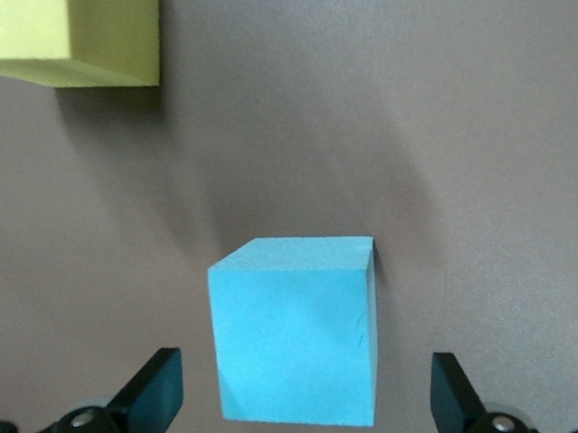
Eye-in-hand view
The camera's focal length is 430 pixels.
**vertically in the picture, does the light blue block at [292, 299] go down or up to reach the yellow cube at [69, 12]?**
Up.

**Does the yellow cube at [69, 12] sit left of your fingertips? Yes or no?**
Yes.

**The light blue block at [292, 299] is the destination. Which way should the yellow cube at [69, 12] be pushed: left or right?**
Right.

